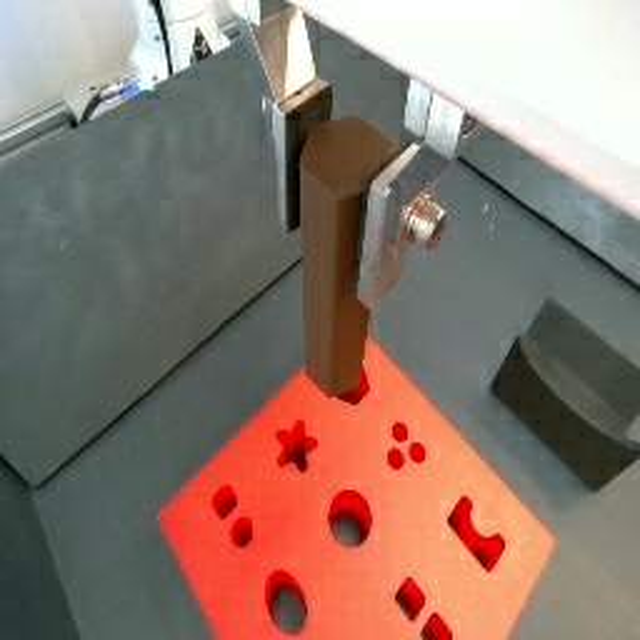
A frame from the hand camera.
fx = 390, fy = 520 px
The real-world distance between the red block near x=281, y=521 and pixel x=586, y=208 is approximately 49 centimetres.
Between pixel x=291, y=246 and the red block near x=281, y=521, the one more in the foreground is the red block near x=281, y=521.
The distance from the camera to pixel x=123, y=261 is 41 centimetres.
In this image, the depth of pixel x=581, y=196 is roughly 51 centimetres.
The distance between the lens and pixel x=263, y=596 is 29 centimetres.
